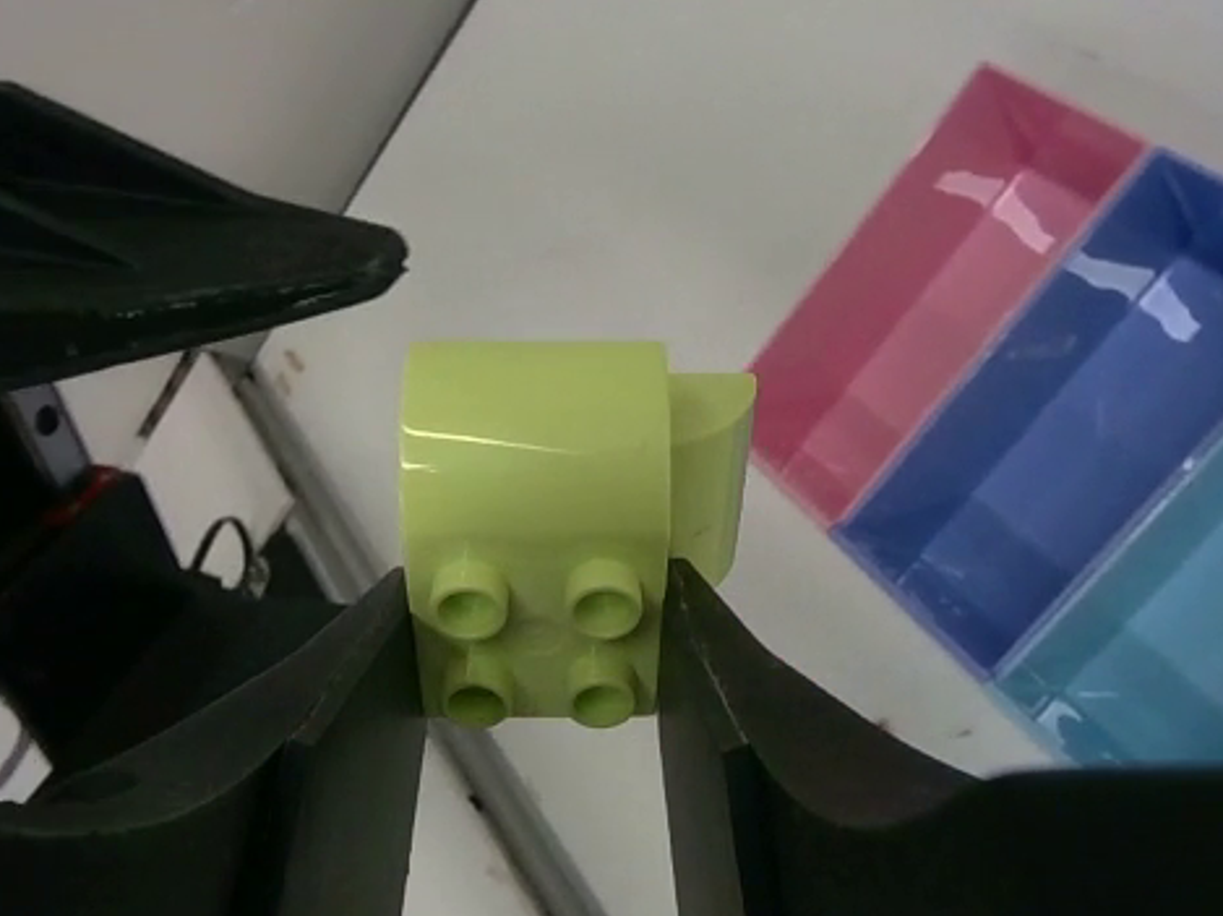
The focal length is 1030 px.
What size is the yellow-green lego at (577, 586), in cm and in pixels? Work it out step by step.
Actual span ≈ 4.8 cm
Endpoints: (577, 343), (577, 718)
Span in pixels = 718 - 343 = 375 px
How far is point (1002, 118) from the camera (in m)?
0.40
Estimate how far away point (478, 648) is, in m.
0.13
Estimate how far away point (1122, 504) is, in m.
0.37
